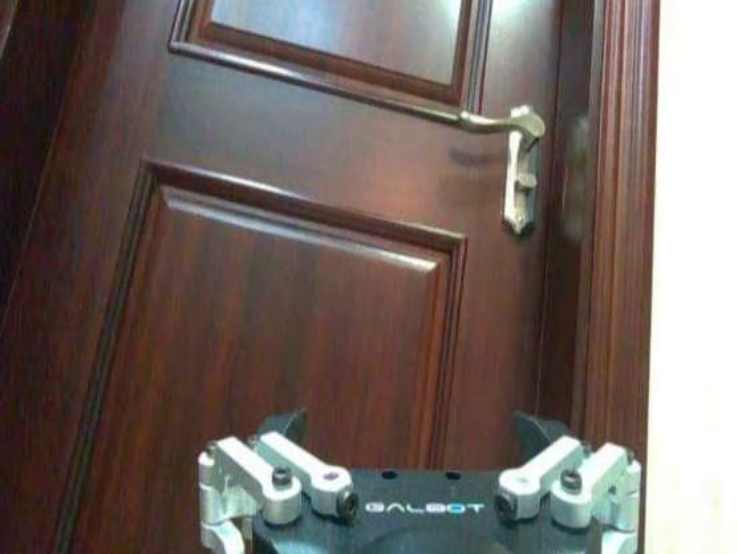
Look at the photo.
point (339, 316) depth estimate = 57.8 cm
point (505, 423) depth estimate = 56.1 cm
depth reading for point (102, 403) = 54.9 cm
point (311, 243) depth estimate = 59.0 cm
